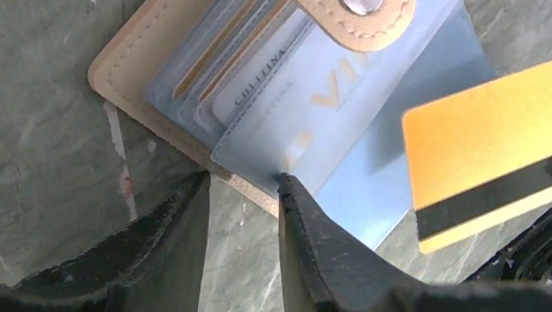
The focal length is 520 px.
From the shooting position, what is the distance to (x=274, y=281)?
0.670 feet

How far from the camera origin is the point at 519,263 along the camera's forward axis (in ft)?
1.28

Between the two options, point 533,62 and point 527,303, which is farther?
point 533,62

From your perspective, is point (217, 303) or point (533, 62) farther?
point (533, 62)

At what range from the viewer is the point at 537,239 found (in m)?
0.41

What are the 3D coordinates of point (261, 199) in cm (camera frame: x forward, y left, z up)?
(16.5, 0.5, -1.4)

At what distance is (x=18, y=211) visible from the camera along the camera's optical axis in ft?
0.39

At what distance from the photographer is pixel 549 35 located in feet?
0.87

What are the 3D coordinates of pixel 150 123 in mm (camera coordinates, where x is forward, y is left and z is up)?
(128, 31, 8)

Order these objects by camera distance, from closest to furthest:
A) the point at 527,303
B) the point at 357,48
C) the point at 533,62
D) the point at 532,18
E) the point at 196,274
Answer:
the point at 527,303, the point at 357,48, the point at 196,274, the point at 532,18, the point at 533,62

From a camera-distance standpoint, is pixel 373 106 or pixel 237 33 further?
pixel 373 106

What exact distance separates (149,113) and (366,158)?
0.08 metres

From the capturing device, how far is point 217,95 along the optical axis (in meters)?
0.12

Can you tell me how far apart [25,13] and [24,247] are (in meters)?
0.06

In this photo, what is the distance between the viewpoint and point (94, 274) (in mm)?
77

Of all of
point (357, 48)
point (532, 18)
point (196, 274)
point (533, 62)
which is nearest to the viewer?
point (357, 48)

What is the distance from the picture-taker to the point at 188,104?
0.12 m

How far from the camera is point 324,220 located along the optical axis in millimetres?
106

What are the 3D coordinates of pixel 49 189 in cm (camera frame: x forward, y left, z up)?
(12.2, 5.4, -0.8)

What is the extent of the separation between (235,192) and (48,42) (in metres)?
0.08

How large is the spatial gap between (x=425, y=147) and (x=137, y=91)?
3.68 inches

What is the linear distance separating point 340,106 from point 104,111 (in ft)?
0.21

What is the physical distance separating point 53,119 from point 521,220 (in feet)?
1.15
